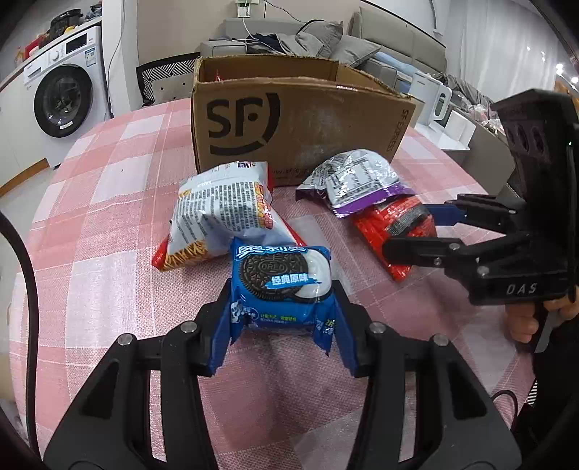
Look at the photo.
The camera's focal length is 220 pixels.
What is the depth value of pixel x=118, y=309? Answer in a sentence. Answer: It's about 14.8 cm away.
Depth to pixel x=205, y=135, please. Tell me briefly. Answer: Somewhere near 18.7 cm.
I want to know how far pixel x=131, y=105 is from the camera. Tell me briefly. Answer: 134.9 cm or so.
depth of pixel x=339, y=81
Answer in a sentence. Answer: It's 33.8 cm away.
Compared to pixel x=368, y=345, how much farther from the lens is pixel x=333, y=135? Tell me briefly. Answer: Roughly 15.6 cm farther from the camera.
How far does the camera sit from pixel x=435, y=329? Tell me briefly. Answer: Roughly 16.5 cm from the viewpoint.
